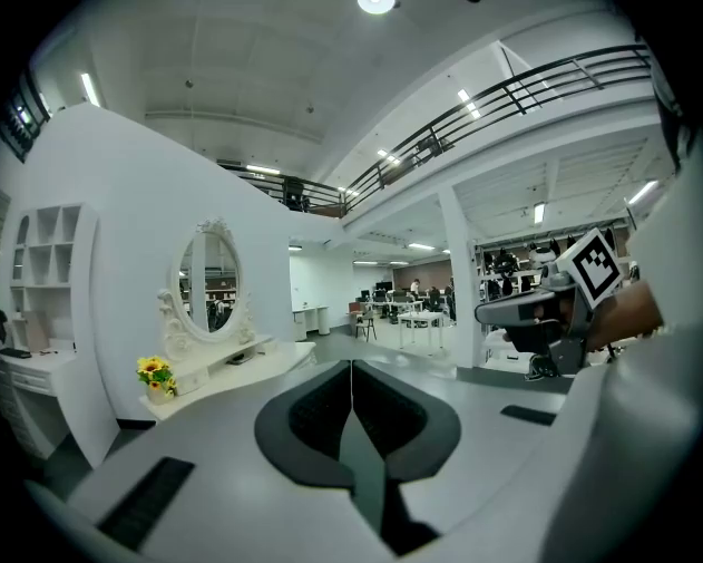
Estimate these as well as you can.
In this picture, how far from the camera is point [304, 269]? It's 4.442 m away.
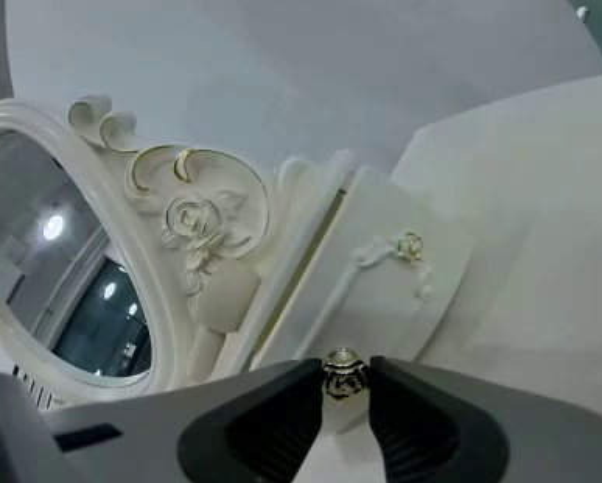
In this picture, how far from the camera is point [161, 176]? It's 0.259 m away.
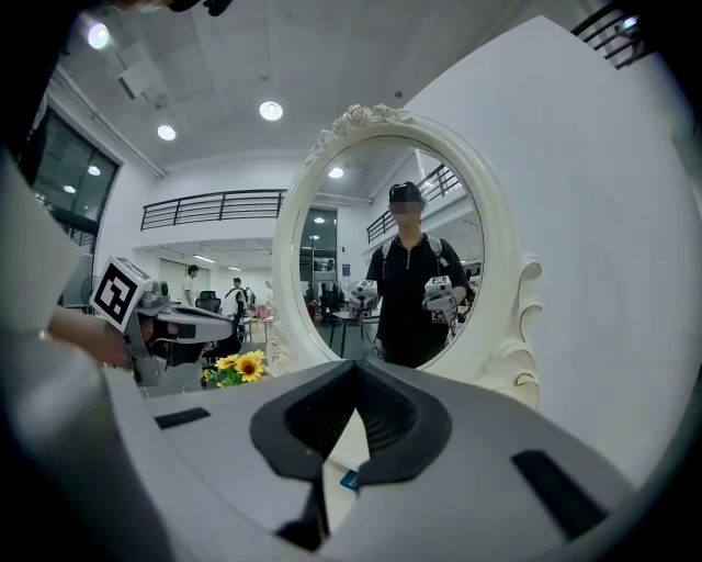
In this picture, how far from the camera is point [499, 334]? It's 0.191 m away.
